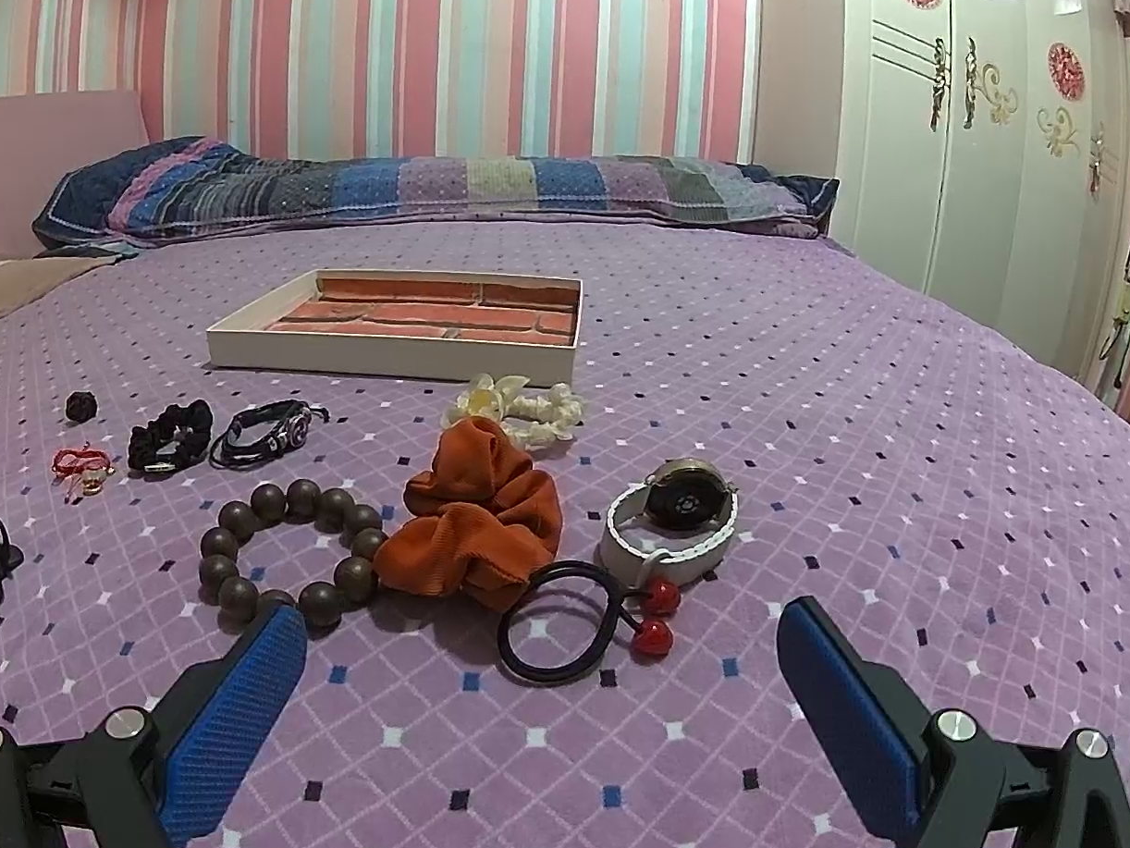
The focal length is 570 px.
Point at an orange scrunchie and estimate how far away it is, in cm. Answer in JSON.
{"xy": [487, 525], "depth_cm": 21.8}
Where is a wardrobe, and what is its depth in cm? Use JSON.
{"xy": [980, 225], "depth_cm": 131.9}
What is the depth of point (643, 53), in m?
1.618
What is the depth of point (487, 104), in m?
1.695
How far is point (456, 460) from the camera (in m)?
0.248
